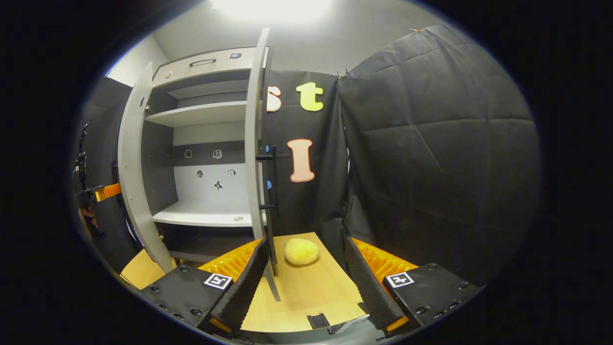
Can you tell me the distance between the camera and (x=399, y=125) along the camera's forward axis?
0.572 metres

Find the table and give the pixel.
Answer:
(305, 298)

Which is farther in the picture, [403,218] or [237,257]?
[403,218]

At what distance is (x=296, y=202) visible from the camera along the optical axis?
1.055 meters

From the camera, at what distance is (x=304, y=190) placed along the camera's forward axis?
42.00 inches

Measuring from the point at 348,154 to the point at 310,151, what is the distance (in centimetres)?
26.9

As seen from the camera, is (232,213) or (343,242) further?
(343,242)

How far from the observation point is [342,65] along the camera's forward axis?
1086mm

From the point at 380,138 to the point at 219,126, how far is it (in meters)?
0.795

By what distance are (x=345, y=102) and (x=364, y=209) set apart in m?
0.848

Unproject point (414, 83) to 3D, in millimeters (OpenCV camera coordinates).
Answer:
(444, -419, 438)

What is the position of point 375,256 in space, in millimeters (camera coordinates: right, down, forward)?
(54, 74, 98)

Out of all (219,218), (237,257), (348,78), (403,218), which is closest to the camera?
(237,257)

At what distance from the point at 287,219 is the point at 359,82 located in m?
1.136

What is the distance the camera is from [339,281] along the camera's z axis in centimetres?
50.2

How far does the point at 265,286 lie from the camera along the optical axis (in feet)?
1.474

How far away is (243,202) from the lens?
73.5 cm

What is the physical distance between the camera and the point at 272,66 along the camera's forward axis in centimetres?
97.3
